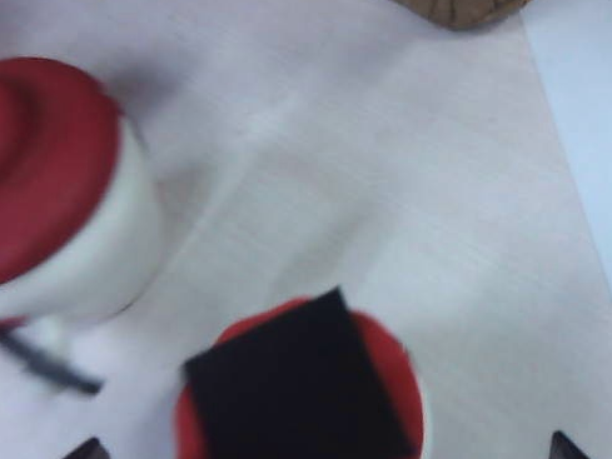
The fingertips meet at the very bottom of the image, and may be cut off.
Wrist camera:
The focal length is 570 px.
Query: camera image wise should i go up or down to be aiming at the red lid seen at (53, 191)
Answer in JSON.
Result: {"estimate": "up"}
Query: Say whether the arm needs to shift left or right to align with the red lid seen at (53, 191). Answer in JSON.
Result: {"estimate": "left"}
